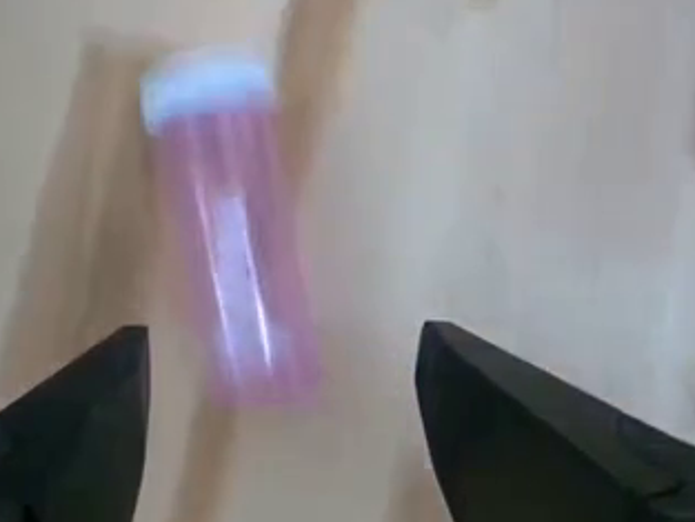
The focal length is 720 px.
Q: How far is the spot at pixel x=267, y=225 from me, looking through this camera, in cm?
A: 14.6 cm
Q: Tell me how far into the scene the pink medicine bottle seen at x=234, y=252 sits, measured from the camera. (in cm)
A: 14.3 cm
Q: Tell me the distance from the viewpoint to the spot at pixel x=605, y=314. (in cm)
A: 15.3 cm
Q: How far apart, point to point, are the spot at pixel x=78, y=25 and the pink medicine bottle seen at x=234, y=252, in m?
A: 0.063 m
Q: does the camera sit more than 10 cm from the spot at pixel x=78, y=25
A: yes
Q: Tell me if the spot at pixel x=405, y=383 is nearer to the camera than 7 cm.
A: no
